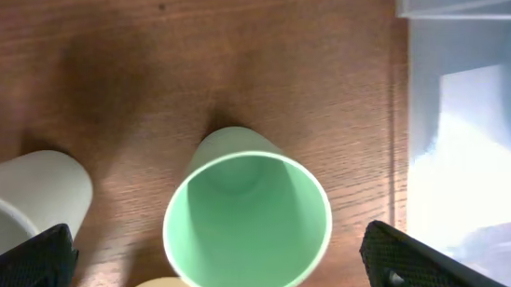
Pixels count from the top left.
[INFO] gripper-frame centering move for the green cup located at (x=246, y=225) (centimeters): 1.7 to the right, then 6.7 down
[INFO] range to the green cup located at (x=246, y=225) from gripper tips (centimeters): 10.3
